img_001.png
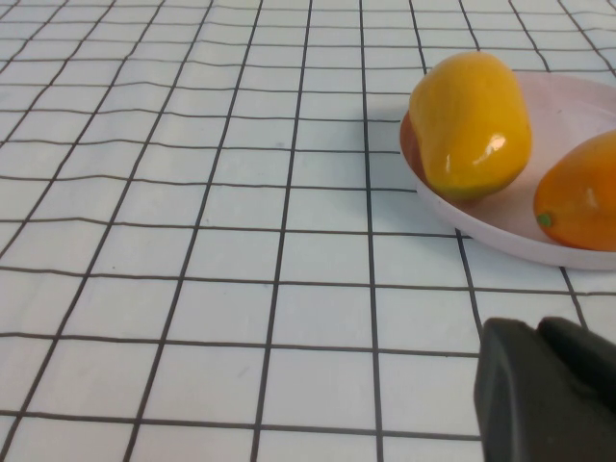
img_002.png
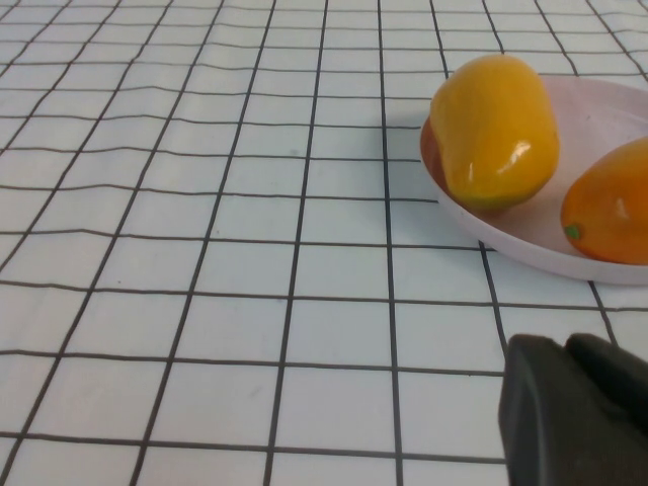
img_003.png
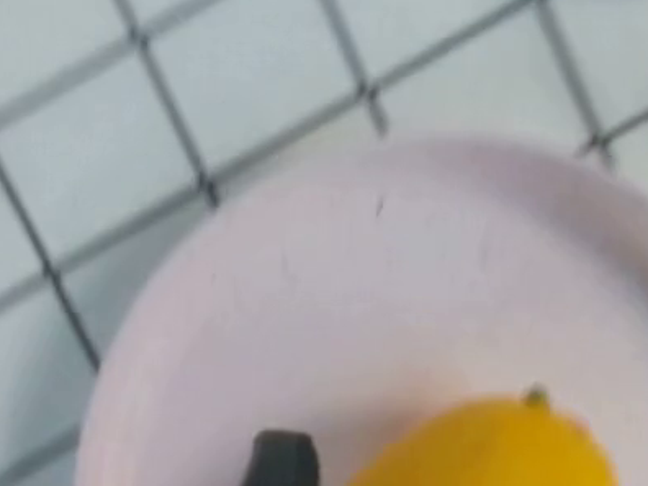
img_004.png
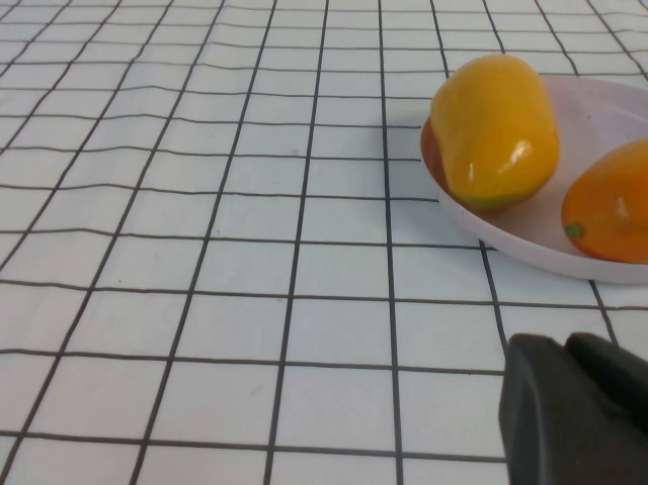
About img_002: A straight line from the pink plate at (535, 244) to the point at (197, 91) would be 25.3 centimeters long.
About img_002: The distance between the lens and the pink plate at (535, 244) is 30.2 centimeters.
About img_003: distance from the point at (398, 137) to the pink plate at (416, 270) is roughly 3.5 centimeters
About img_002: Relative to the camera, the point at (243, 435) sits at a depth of 23.3 centimeters.
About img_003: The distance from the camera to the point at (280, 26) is 25.9 centimeters.
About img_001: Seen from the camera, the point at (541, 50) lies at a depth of 45.5 centimeters.
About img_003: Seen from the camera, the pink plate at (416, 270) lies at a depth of 26.0 centimeters.
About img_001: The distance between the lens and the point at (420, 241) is 30.3 centimeters.
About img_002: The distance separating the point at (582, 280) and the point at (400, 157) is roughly 12.8 centimeters.
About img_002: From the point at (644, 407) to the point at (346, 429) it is 16.2 centimeters.
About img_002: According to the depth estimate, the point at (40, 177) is 35.7 centimeters from the camera.
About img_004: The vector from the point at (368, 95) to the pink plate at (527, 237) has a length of 16.6 centimeters.
